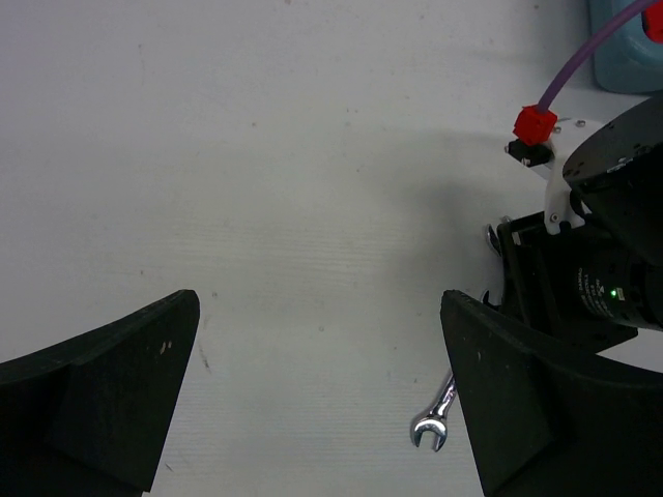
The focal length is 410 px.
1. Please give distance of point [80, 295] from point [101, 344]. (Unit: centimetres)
27.0 centimetres
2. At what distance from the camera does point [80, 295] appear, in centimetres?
31.8 centimetres
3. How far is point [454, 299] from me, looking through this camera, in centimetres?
13.6 centimetres
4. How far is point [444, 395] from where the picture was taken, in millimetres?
338 millimetres
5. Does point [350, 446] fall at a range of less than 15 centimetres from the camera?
no
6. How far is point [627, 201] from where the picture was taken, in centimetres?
16.8 centimetres
